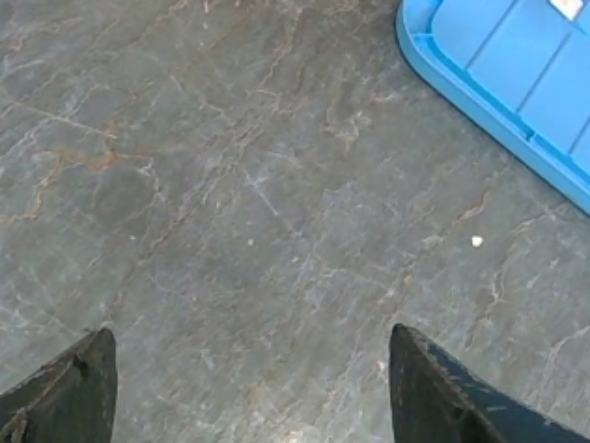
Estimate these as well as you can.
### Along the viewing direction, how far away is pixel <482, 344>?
16.3 inches

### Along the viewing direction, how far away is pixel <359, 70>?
17.8 inches

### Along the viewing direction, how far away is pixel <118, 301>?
14.4 inches

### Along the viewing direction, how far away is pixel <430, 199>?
17.2 inches

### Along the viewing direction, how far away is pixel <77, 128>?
15.4 inches

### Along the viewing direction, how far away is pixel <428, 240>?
16.8 inches

